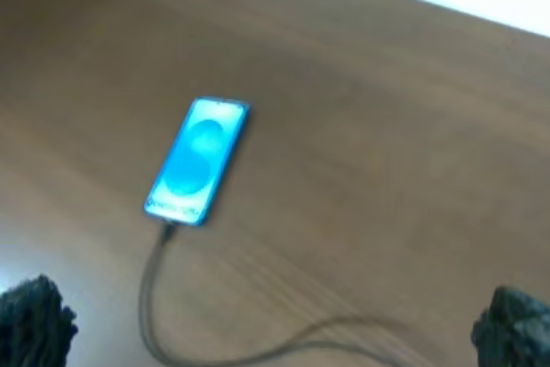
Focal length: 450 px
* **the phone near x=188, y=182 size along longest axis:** 16 cm
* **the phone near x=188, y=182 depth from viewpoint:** 51 cm
